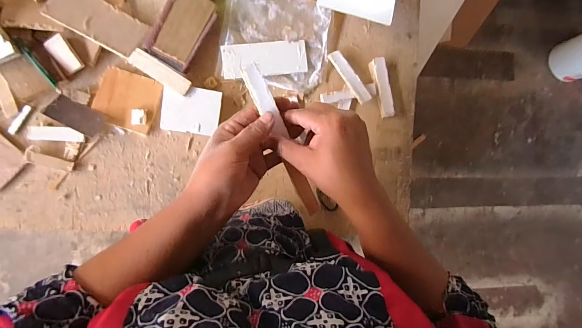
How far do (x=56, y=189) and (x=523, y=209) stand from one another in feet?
5.614

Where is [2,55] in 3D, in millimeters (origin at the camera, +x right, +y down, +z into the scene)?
(-370, -139, 411)

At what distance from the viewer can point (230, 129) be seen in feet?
1.125

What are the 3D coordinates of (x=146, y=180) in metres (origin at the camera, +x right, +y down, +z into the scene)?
(-0.206, 0.023, 0.456)

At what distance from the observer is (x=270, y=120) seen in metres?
0.332

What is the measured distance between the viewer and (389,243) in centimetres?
32.4

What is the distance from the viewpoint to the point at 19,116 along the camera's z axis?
1.412 feet

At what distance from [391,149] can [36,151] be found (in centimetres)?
51.3

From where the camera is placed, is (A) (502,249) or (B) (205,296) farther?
(A) (502,249)

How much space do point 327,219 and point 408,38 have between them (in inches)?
12.99

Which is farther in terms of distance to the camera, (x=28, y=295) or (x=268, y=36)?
(x=268, y=36)

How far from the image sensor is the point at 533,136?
1.502m

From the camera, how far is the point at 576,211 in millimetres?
1524

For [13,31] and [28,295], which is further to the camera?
[13,31]

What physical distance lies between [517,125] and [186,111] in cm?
156.4

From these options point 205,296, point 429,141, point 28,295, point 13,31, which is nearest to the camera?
point 205,296

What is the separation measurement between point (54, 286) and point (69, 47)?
12.34 inches

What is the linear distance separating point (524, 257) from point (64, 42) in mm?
1749

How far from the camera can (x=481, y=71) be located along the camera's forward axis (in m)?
1.481

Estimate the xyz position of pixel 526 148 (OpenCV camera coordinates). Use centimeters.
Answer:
(108.8, -7.1, 148.2)

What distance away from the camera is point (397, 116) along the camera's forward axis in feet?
1.724

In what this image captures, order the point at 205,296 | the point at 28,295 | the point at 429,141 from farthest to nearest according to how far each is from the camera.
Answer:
the point at 429,141, the point at 28,295, the point at 205,296

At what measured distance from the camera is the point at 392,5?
48.0 cm
